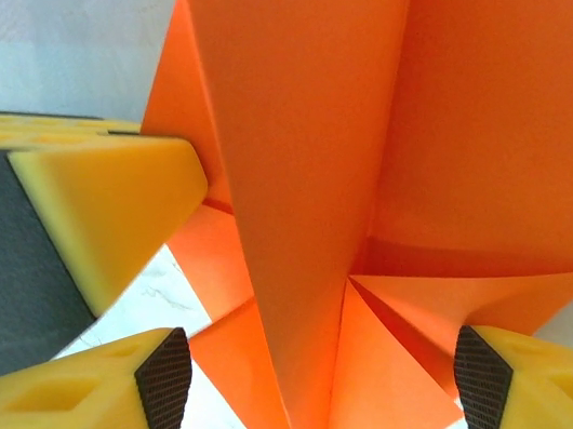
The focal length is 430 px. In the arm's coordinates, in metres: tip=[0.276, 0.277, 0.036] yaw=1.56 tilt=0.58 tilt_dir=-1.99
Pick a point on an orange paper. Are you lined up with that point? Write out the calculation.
Orange paper: pixel (381, 89)
Spot straight below the gripper: (358, 311)
Error right in the picture ~ 0.005 m
Error up in the picture ~ 0.055 m
Picture right, in the arm's axes = (cos(yaw), sin(yaw)) = (cos(1.56), sin(1.56)) = (0.011, 1.000)
Picture up, in the arm's axes = (-sin(yaw), cos(yaw)) = (-1.000, 0.011)
Move = error right * picture right + error up * picture up = 0.005 * (0.011, 1.000) + 0.055 * (-1.000, 0.011) = (-0.055, 0.006) m
Goal = tip + move = (0.276, 0.277) + (-0.055, 0.006) = (0.221, 0.283) m
Distance to move = sqrt((-0.055)**2 + 0.006**2) = 0.055 m
Lined up (within 0.02 m)? 0.055 >= 0.02, so no
